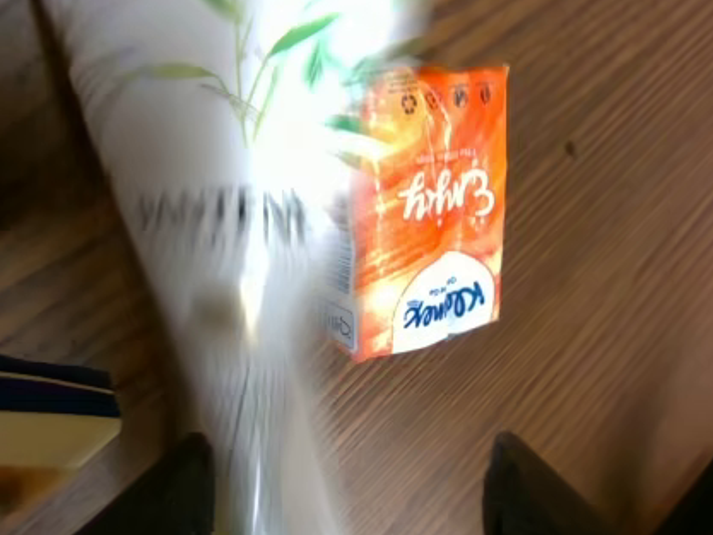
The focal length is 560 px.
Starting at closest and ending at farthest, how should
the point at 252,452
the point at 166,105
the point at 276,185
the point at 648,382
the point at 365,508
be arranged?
the point at 166,105, the point at 276,185, the point at 252,452, the point at 365,508, the point at 648,382

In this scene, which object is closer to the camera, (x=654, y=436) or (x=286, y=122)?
(x=286, y=122)

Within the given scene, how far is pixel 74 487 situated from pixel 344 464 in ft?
0.285

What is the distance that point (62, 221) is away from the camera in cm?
12.5

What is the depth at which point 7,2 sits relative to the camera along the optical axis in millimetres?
107

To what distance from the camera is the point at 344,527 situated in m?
0.205

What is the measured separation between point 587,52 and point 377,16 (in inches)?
3.55

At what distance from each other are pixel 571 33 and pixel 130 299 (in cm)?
16.7

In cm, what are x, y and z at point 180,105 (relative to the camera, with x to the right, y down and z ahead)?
(-4.1, -3.8, 12.9)

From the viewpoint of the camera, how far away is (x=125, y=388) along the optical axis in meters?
0.144

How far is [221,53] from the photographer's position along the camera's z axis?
13.2 cm

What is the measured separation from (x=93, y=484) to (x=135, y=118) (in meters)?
0.097

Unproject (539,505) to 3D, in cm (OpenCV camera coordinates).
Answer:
(2.2, 2.9, 6.8)

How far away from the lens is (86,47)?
0.116m

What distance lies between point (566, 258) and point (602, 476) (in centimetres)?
14.3

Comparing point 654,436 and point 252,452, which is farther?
point 654,436

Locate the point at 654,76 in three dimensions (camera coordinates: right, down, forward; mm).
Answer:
(119, -76, 223)

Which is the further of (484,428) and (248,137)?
(484,428)

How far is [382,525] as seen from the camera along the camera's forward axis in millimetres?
214

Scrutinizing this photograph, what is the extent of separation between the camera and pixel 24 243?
0.122 m

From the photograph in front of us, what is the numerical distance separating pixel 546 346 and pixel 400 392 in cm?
7.6

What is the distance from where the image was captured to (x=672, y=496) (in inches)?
14.08

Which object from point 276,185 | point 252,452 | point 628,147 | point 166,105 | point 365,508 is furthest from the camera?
point 628,147
